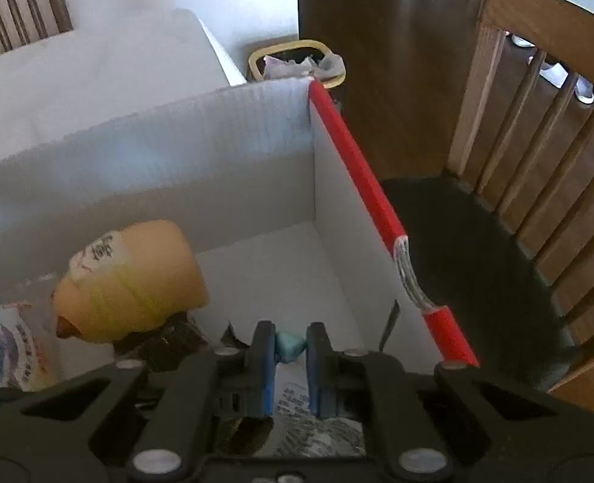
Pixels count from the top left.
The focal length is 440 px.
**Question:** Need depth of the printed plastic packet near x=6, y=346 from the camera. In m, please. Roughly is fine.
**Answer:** 0.18 m

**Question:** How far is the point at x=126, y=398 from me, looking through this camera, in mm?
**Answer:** 77 mm

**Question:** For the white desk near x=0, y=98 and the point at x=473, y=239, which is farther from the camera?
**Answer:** the point at x=473, y=239

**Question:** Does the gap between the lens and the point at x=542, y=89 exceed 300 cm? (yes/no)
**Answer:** no

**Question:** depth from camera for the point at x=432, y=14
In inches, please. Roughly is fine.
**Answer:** 72 in

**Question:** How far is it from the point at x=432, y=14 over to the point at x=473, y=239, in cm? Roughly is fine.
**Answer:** 163 cm

